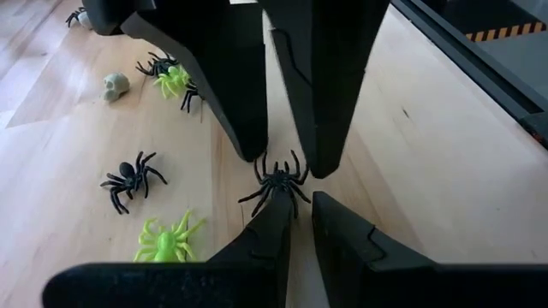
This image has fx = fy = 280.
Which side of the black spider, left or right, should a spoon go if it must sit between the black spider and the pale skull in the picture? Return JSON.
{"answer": "left"}
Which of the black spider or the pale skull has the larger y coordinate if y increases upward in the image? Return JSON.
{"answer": "the pale skull"}
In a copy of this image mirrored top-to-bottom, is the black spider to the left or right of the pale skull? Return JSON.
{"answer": "right"}
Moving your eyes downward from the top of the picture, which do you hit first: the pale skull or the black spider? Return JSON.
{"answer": "the pale skull"}
